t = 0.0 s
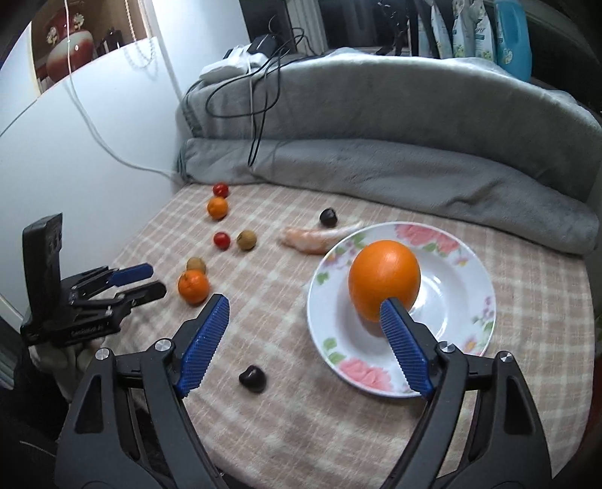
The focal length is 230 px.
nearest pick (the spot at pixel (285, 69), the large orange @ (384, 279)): large orange @ (384, 279)
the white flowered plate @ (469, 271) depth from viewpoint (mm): 184
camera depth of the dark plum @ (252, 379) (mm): 168
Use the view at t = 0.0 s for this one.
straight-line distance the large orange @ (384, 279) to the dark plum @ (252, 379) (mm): 136
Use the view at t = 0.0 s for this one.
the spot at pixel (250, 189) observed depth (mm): 414
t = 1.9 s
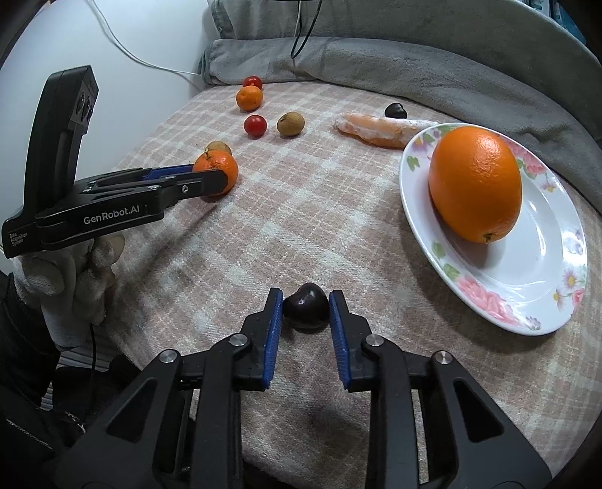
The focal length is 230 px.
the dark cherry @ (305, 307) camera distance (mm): 111
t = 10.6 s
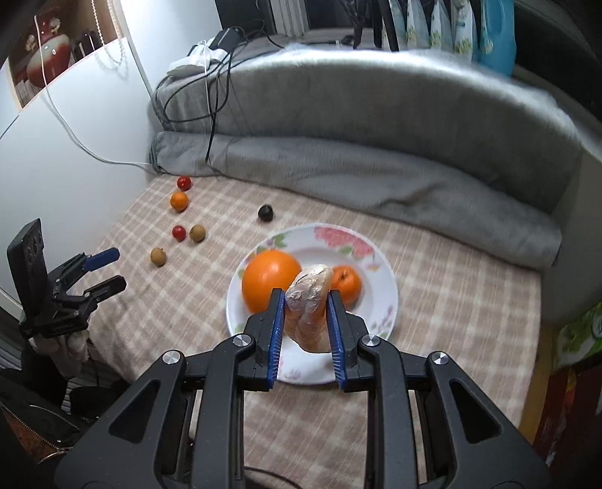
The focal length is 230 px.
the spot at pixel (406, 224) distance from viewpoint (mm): 296
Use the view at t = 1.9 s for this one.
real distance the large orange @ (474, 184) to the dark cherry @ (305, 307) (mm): 108
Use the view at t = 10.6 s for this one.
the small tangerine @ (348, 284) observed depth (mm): 221
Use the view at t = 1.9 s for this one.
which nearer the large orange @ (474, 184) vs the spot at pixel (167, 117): large orange @ (474, 184)
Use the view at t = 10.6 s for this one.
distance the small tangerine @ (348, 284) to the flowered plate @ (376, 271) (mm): 38
